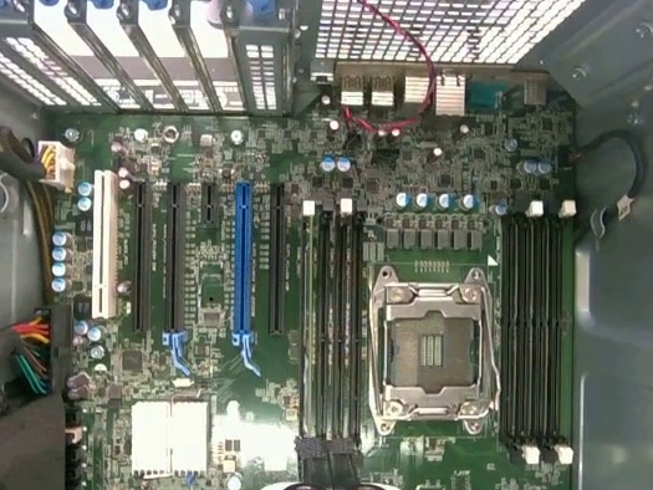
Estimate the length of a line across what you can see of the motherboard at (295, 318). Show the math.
Physical span: about 30.8 cm
Endpoints: (77, 322), (571, 314)
Span in the image = sqrt((571 - 77)^2 + (322 - 314)^2) = 494 px
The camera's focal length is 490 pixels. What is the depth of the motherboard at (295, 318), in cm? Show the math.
Depth = focal length * physical span / span in the image = 490 * 30.8 / 494 = 30.6 cm
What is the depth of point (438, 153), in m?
0.296
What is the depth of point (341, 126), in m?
0.306
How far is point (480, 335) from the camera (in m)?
0.304
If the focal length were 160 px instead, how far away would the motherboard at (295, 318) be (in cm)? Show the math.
Depth = focal length * physical span / span in the image = 160 * 30.8 / 494 = 10.0 cm
